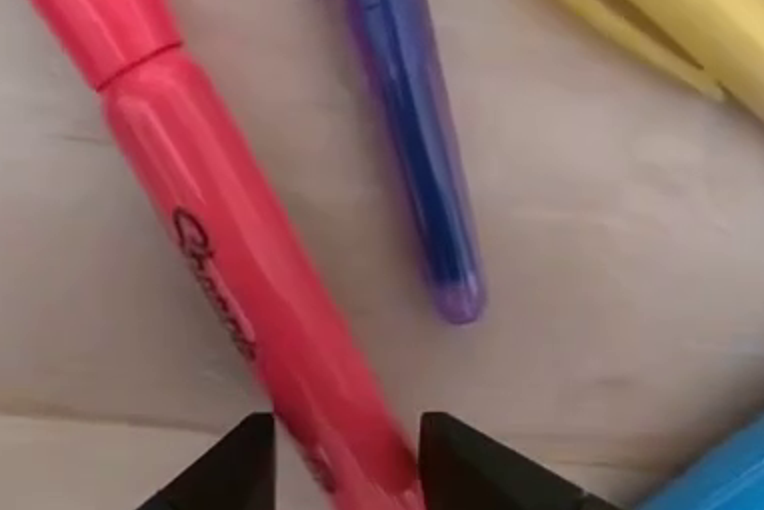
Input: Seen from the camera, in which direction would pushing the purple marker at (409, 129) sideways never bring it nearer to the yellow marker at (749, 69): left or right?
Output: left
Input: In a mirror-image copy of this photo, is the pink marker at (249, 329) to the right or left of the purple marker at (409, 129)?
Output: right
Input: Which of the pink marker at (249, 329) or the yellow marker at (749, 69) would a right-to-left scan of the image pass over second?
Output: the pink marker
